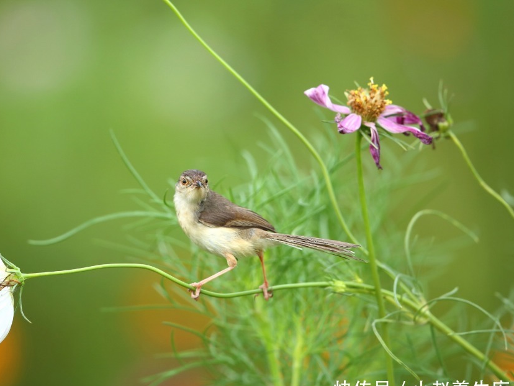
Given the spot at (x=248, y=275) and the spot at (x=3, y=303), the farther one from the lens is the spot at (x=248, y=275).
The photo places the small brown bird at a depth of 24.8 inches.
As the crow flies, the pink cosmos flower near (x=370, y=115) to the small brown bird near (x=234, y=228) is 4.0 inches.
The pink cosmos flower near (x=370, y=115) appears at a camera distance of 24.5 inches.
